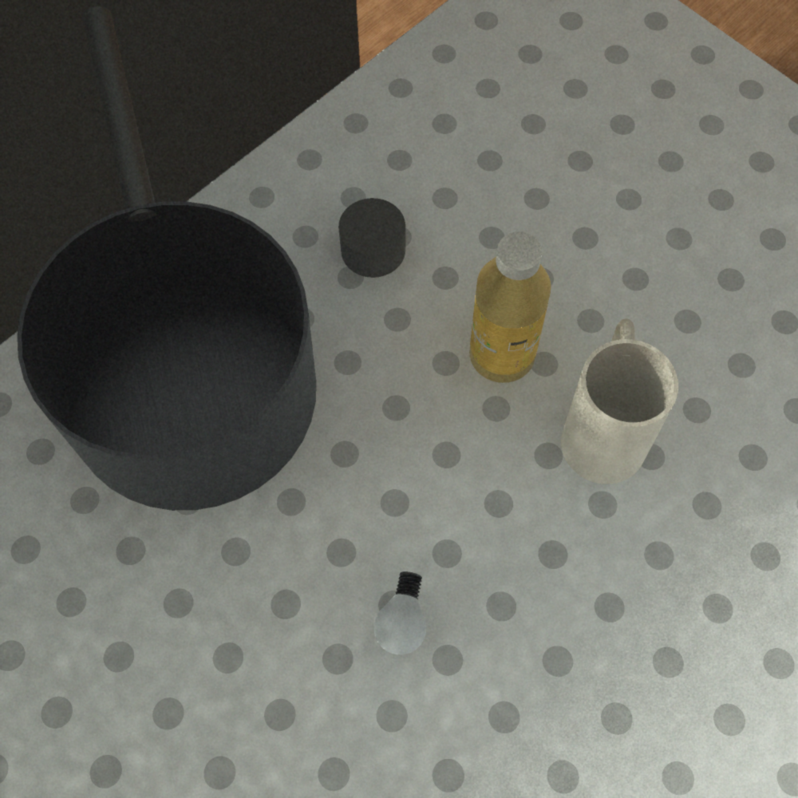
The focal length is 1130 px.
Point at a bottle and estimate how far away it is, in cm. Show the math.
Position in the image: (509, 310)
Opposite edges: (475, 302), (546, 311)
Apparent size = √((546 - 475)² + (311 - 302)²) = 72 px
Physical size ≈ 5.0 cm
Distance = focal length × physical size / apparent size = 1130 × 5.0 / 72 = 78.5 cm
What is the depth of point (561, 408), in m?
0.87
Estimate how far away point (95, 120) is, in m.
1.29
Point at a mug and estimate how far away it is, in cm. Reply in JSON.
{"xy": [623, 396], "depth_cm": 84.6}
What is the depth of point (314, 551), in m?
0.83
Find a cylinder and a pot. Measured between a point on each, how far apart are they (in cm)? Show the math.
Cylinder: pixel (372, 237), depth ≈ 89.8 cm
Pot: pixel (168, 334), depth ≈ 89.9 cm
Difference in the image plane ≈ 17.9 cm
Depth difference = 89.9 - 89.8 = 0.1 cm
Total distance = √(difference in the image plane² + depth difference²) = √(17.9² + 0.1²) = 17.9 cm
